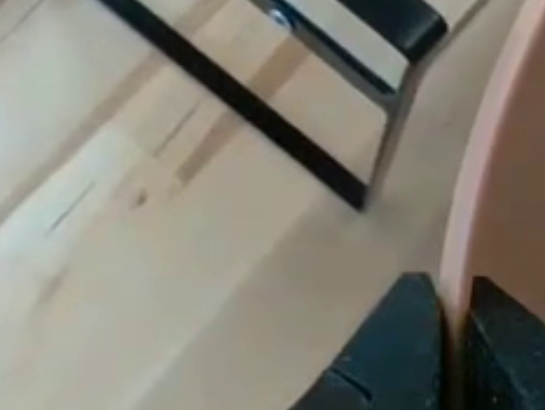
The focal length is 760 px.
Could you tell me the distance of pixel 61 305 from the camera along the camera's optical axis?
0.31 metres

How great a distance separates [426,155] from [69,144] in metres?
0.15

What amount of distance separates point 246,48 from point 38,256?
0.12 m

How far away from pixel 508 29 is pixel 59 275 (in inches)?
8.70

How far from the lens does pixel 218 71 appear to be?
333 millimetres

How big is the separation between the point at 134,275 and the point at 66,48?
10.3 cm

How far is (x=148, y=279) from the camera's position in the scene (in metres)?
0.31

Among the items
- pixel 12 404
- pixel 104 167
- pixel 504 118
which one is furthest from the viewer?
pixel 104 167

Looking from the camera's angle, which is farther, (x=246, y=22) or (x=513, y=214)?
(x=246, y=22)

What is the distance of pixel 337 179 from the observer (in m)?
0.32

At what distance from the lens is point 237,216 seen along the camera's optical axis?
12.55 inches

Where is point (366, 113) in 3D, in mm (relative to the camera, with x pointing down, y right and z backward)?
(-40, 41, -328)

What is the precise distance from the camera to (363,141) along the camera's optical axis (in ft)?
1.07

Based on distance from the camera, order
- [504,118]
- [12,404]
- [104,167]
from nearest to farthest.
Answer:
[504,118], [12,404], [104,167]

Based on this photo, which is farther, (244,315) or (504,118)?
(244,315)

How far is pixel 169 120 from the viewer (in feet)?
1.08

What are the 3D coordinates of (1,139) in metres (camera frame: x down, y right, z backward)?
(-0.027, -0.110, -0.328)

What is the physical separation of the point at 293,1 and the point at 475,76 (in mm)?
174

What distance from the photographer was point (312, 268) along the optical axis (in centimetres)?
31.3

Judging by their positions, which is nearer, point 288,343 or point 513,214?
point 513,214

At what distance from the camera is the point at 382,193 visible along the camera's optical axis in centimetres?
32.0

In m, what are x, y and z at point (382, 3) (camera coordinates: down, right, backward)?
(-0.039, 0.021, -0.143)
